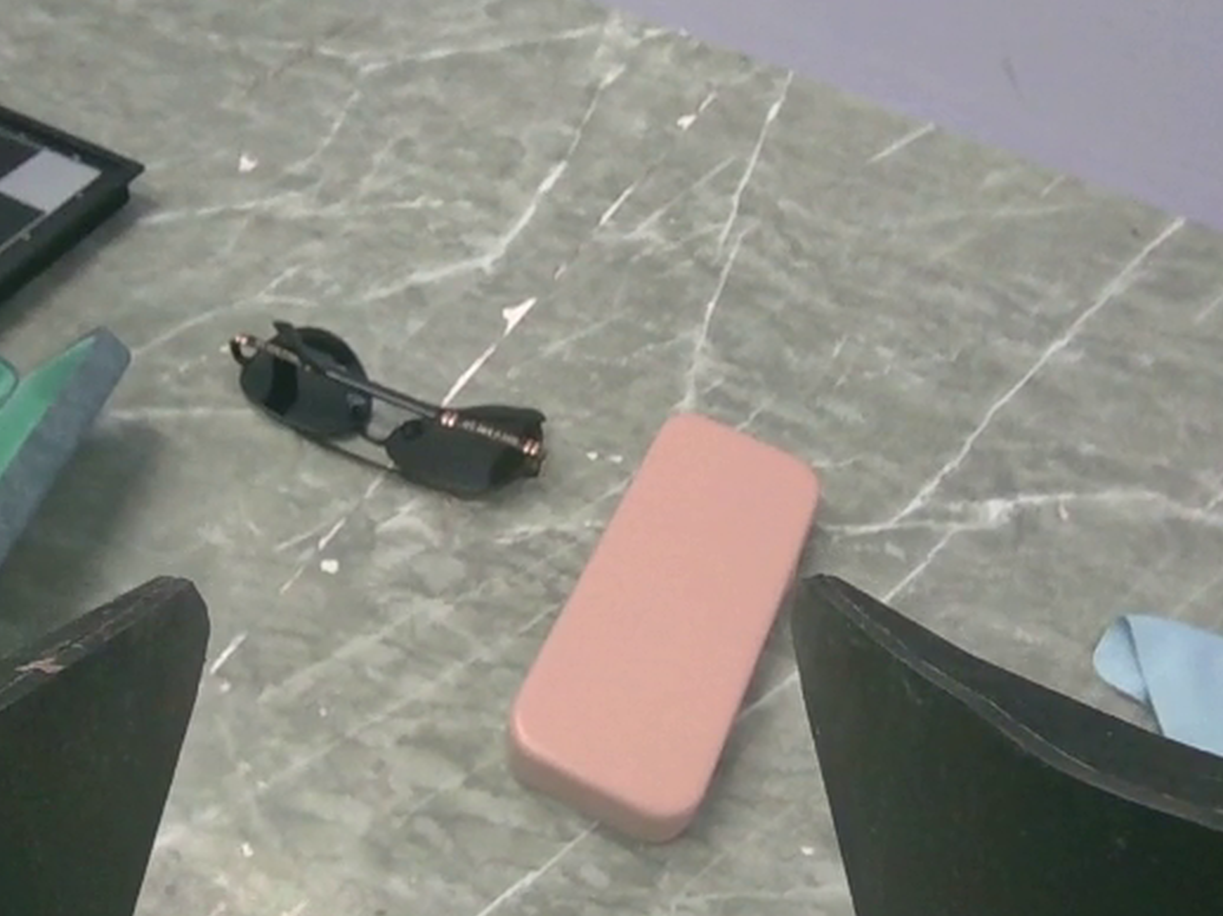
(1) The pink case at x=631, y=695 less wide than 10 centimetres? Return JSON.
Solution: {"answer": true}
